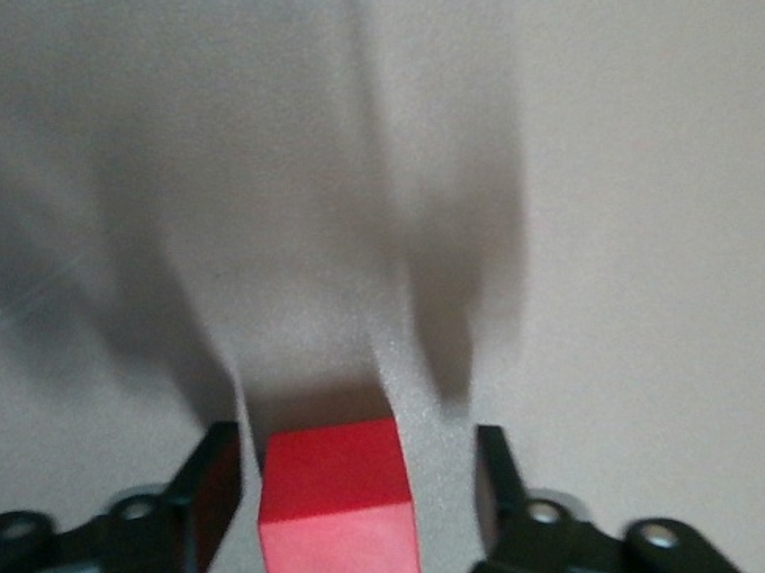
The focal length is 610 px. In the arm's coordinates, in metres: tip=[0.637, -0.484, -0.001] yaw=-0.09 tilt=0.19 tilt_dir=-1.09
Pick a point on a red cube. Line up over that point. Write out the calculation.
Red cube: pixel (337, 517)
Spot straight below the gripper: (357, 478)
Gap right in the image ≈ -0.005 m
Gap up in the image ≈ 0.014 m, after correcting for the viewing angle (in raw pixels, the point is below the landing spot)
Image right, in the arm's axes = (cos(yaw), sin(yaw)) = (cos(-0.09), sin(-0.09)) = (0.996, -0.090)
Image up, in the arm's axes = (-sin(yaw), cos(yaw)) = (0.090, 0.996)
Move = gap right · image right + gap up · image up = -0.005 · (0.996, -0.090) + 0.014 · (0.090, 0.996) = (-0.004, 0.014) m
Goal = tip + move = (0.637, -0.484) + (-0.004, 0.014) = (0.633, -0.470) m
Distance to move = √((-0.004)² + 0.014²) = 0.015 m
Already lined up (within 0.02 m)? 0.015 < 0.02, so yes
